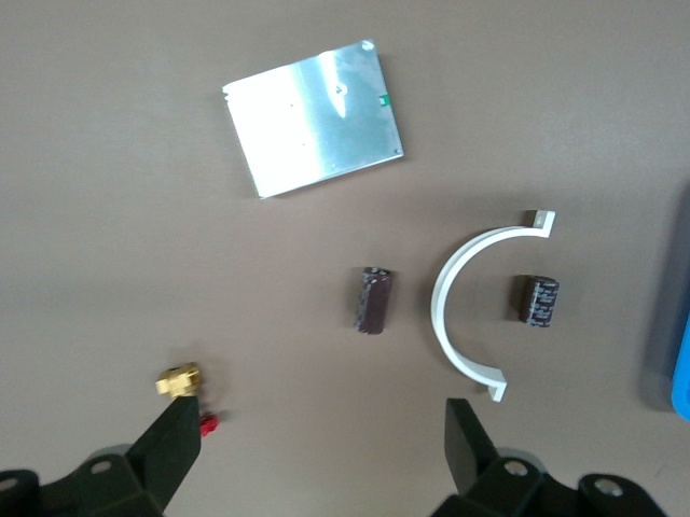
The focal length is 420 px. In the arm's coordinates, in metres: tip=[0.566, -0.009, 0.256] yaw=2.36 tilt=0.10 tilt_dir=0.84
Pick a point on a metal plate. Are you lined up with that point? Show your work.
Metal plate: at (313, 119)
Where the gripper would land: (336, 276)
Offset right in the image ≈ -0.016 m
Offset up in the image ≈ 0.146 m
Image right, in the arm's axes = (cos(yaw), sin(yaw)) = (cos(2.36), sin(2.36)) = (-0.710, 0.704)
Image up, in the arm's axes = (-sin(yaw), cos(yaw)) = (-0.704, -0.710)
Move = offset right · image right + offset up · image up = -0.016 · (-0.710, 0.704) + 0.146 · (-0.704, -0.710) = (-0.091, -0.115) m
New position = tip + move = (0.566, -0.009) + (-0.091, -0.115) = (0.475, -0.124) m
Distance to move = √((-0.091)² + (-0.115)²) = 0.147 m
Lined up (within 0.02 m)? 0.147 ≥ 0.02, so no
